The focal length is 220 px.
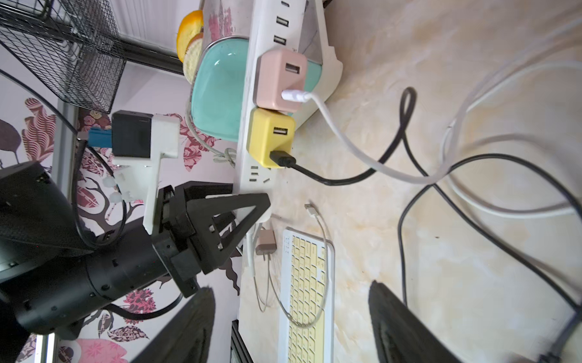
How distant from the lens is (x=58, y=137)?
0.490m

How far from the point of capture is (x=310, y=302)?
355 mm

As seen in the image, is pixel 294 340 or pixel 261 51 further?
pixel 294 340

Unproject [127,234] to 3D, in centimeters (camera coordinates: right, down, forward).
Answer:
(-14.6, 4.4, 19.4)

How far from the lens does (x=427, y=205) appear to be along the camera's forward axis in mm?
211

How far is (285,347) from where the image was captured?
0.415 m

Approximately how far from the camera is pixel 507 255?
0.161m

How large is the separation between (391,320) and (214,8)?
1.159ft

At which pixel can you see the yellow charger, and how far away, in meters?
[270,137], 0.168 meters

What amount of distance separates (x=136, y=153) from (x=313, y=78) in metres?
0.234

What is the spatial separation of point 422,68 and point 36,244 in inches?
14.08

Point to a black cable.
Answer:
(343, 181)

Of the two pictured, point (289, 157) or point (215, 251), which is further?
point (215, 251)

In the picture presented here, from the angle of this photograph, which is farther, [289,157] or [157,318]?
[157,318]

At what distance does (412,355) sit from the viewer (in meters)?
0.067

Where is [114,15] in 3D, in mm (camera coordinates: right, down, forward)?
(-403, -354, 479)

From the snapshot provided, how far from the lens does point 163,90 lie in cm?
61.6

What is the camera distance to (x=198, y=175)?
67.4 cm

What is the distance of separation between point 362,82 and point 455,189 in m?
0.171
